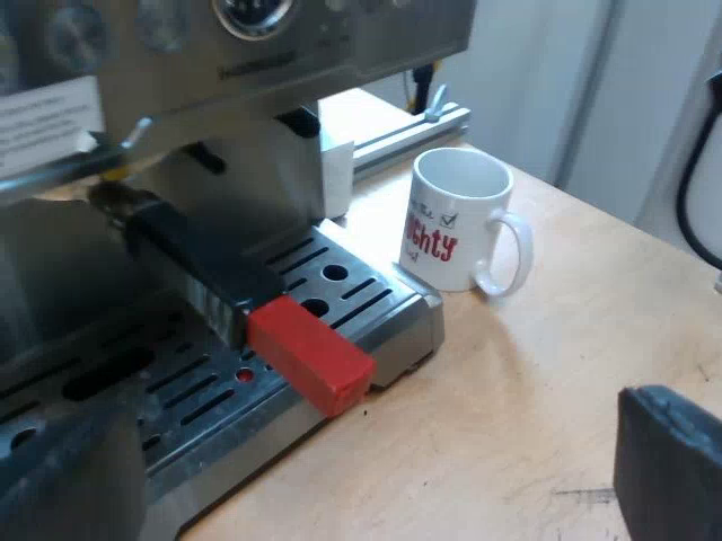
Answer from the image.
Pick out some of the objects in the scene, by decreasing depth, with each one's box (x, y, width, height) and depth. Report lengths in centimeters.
white mug: [399, 148, 135, 148], 51.8 cm
silver espresso machine: [0, 0, 475, 540], 40.0 cm
black portafilter: [88, 181, 197, 168], 24.7 cm

